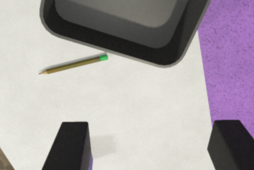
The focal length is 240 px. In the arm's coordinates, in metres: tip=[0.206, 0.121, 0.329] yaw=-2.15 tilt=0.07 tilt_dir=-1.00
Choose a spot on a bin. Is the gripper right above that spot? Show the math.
Bin: pixel (125, 6)
Where the gripper would land: (123, 3)
Gap right in the image ≈ 0.003 m
Gap up in the image ≈ -0.003 m
Image right, in the arm's axes = (cos(yaw), sin(yaw)) = (cos(-2.15), sin(-2.15)) = (-0.547, -0.837)
Image up, in the arm's axes = (-sin(yaw), cos(yaw)) = (0.837, -0.547)
Move = gap right × image right + gap up × image up = 0.003 × (-0.547, -0.837) + (-0.003) × (0.837, -0.547) = (-0.004, -0.001) m
Goal = tip + move = (0.206, 0.121) + (-0.004, -0.001) = (0.202, 0.120) m
Distance to move = √((-0.004)² + (-0.001)²) = 0.004 m
Lined up (within 0.02 m)? 0.004 < 0.02, so yes
